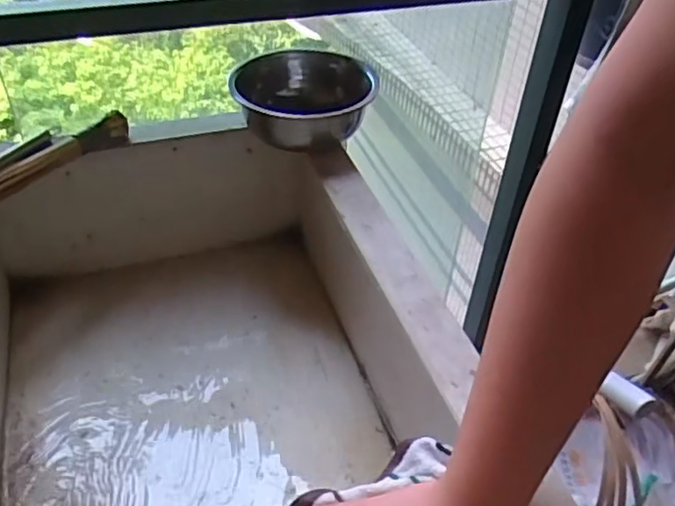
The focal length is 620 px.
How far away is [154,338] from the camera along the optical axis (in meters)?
0.84

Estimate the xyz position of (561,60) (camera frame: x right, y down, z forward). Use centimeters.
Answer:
(34.2, -29.5, 99.6)

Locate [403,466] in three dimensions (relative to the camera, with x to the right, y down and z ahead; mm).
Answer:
(52, 173, 501)

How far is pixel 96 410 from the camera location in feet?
2.42

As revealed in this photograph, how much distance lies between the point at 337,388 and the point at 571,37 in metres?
0.63

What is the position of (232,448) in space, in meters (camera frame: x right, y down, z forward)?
(-0.122, 0.226, 0.704)

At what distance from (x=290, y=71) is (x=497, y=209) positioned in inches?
19.92

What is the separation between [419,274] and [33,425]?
478 millimetres

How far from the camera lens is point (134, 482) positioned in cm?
66.4

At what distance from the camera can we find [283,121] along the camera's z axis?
28.76 inches

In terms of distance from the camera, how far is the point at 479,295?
4.512 feet

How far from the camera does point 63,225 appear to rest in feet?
2.71

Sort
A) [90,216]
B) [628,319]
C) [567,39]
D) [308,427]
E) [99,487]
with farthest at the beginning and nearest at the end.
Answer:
1. [567,39]
2. [90,216]
3. [308,427]
4. [99,487]
5. [628,319]

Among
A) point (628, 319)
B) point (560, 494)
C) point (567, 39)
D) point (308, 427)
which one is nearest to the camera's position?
point (628, 319)

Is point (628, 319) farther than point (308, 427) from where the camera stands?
No

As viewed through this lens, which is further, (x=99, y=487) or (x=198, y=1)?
(x=198, y=1)

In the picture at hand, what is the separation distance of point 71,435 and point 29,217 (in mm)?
285

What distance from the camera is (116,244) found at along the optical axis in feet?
2.89

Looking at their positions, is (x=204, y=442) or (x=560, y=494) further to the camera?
(x=204, y=442)

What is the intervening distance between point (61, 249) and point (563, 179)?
0.71 metres

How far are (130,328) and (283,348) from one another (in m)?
0.22

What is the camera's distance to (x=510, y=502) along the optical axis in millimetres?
409

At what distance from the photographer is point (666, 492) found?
4.021ft
